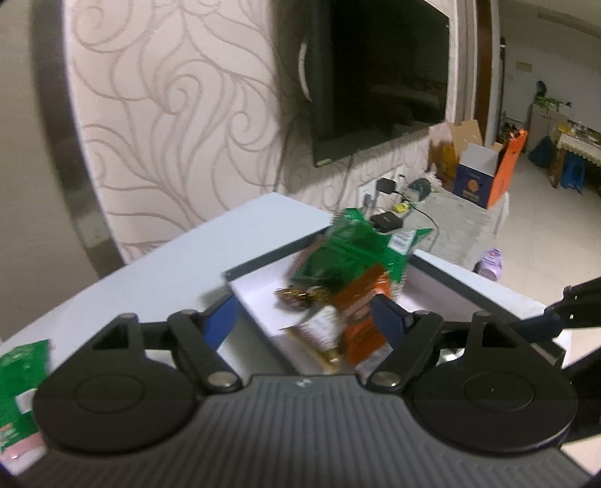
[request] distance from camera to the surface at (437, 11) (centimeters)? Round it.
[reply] ~76 centimeters.
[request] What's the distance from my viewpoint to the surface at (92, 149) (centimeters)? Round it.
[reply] ~34 centimeters.
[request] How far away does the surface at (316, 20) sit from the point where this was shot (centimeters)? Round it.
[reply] ~44 centimeters.
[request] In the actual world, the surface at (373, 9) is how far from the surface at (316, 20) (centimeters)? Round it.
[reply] ~23 centimeters.
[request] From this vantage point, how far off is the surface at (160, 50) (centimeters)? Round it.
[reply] ~35 centimeters.
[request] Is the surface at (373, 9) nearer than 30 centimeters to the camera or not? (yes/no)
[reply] No.
